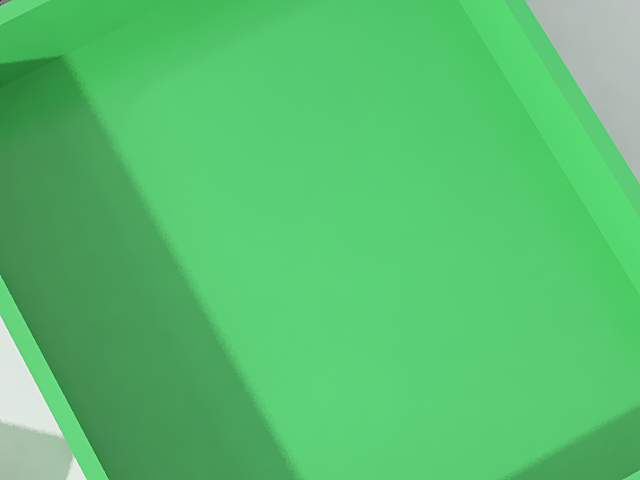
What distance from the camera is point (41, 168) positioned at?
0.738 metres

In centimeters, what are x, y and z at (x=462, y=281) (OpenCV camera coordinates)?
(4.8, 1.4, 72.8)

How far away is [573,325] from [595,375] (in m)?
0.019

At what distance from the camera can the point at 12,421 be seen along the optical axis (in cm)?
71.6

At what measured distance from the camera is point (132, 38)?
75.2 centimetres

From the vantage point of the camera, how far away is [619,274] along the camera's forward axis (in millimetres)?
729

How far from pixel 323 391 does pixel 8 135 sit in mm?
141

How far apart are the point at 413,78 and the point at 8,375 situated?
17.3cm

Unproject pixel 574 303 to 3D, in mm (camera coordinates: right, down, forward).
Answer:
(86, 21, 726)

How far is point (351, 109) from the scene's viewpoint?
745 mm

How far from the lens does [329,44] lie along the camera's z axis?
29.60 inches

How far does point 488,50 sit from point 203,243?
121 mm

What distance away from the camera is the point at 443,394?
716 millimetres

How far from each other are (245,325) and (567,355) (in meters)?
0.108

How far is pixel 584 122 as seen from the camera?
0.693 meters

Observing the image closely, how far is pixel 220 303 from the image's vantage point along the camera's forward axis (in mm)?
725

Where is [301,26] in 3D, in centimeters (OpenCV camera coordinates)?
(-0.6, -7.5, 75.4)
